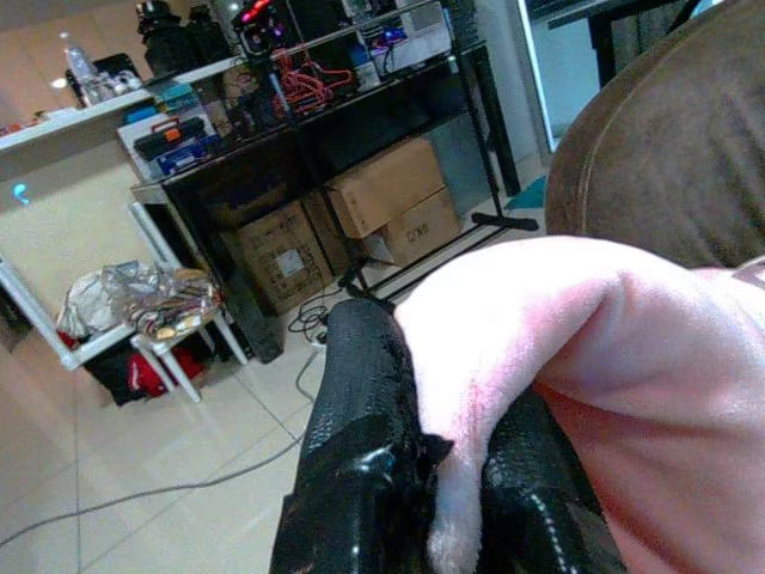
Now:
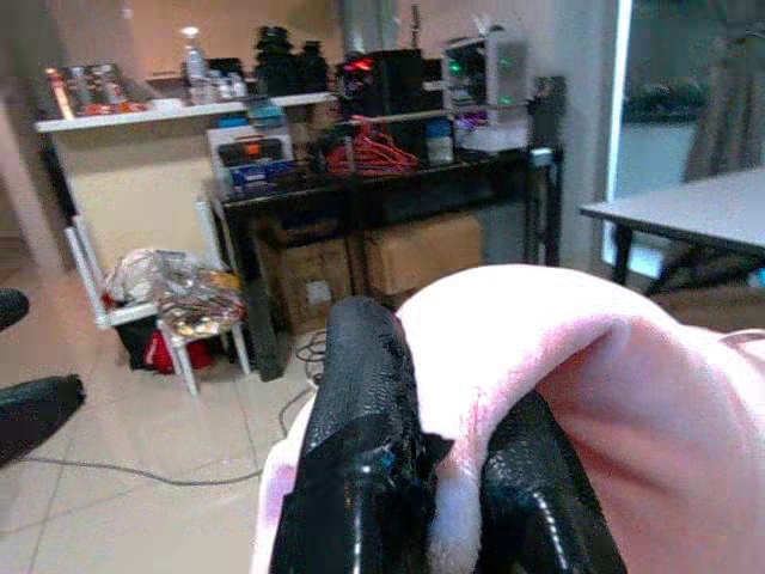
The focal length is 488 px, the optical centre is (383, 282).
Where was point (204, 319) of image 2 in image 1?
[182, 315]
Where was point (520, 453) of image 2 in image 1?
on the gripper
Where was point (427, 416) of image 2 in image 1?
on the gripper
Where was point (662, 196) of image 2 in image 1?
out of view
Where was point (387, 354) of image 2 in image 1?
on the gripper
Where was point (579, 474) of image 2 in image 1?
on the gripper
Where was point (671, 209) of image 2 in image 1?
out of view
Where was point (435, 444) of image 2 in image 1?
on the gripper
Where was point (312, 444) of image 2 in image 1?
on the gripper
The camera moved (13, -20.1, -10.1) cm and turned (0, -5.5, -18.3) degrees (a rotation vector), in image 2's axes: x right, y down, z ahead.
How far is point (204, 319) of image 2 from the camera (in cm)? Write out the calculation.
In image 1: (182, 315)
Lens distortion: small
Without the rotation = (182, 315) rotated by (0, 5.5, 18.3) degrees = (234, 259)
Parallax in y = 259 − 319 = -60 px
Pixels from centre = 259 − 282 = -23 px
Depth = (focal length × move down − pixels from centre × move ahead) ÷ parallax = (488 × (-20.1) − (-23) × (-10.1)) ÷ (-60) = (-9808.8 − 232.3) ÷ (-60) = -10041.1 ÷ (-60) = 167.4 cm
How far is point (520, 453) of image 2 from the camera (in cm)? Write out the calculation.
In image 1: it moves with the camera, so can't triangulate
Estimated depth ≈ 6.3 cm
